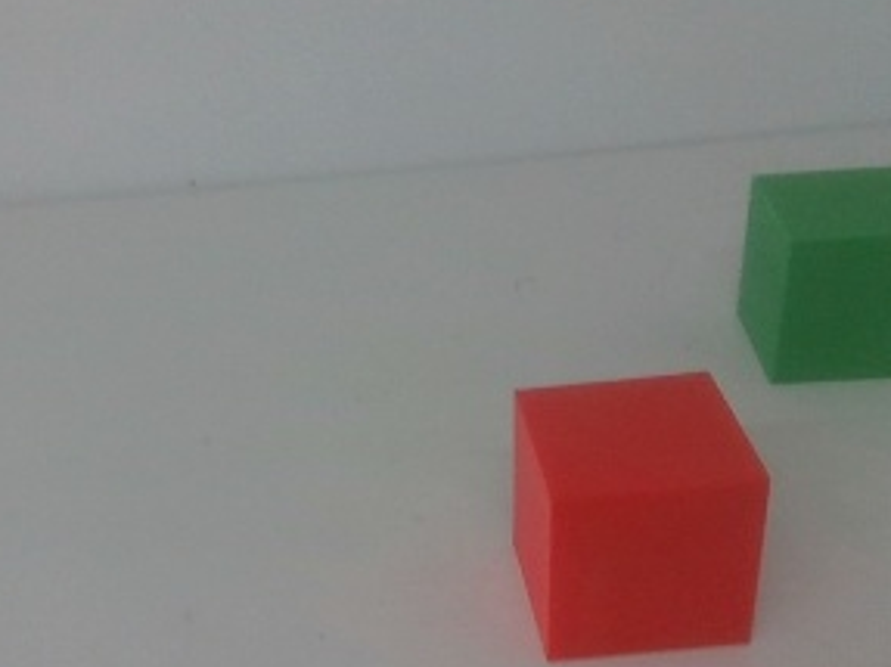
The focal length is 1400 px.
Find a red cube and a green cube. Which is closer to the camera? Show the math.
Red cube: pixel (641, 510), depth ≈ 31.6 cm
Green cube: pixel (852, 271), depth ≈ 42.7 cm
Compare the depths: 31.6 < 42.7
Closer: red cube
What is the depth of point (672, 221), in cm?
56.4
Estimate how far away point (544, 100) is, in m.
0.617
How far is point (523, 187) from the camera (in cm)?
60.7
